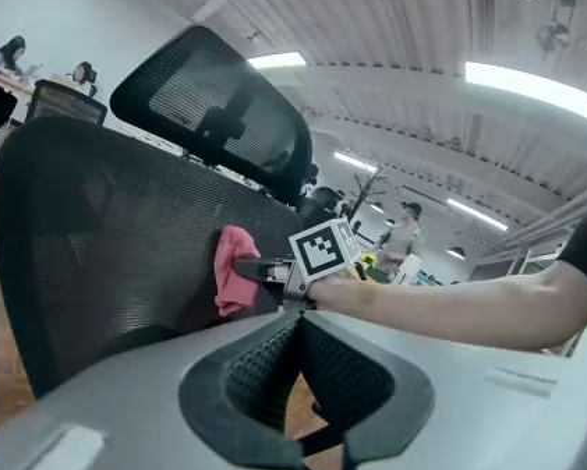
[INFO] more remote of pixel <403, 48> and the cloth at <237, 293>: pixel <403, 48>
